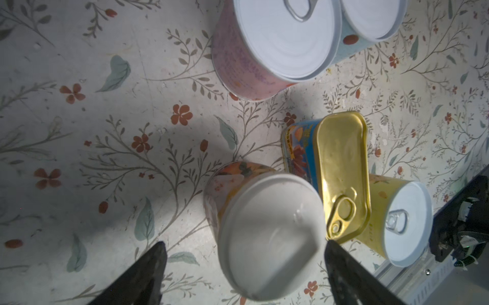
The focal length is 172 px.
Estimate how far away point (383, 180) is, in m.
0.167
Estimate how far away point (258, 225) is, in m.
0.086
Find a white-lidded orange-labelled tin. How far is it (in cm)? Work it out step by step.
Position in the image: (270, 235)
Edge pixels: (216, 242), (323, 211)
Size in the image = √((323 - 216)² + (242 - 211)²) = 111 px
Actual size ≈ 6.2 cm
Depth = focal length × actual size / size in the image = 172 × 6.2 / 111 = 9.6 cm
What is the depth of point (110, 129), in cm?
12.2
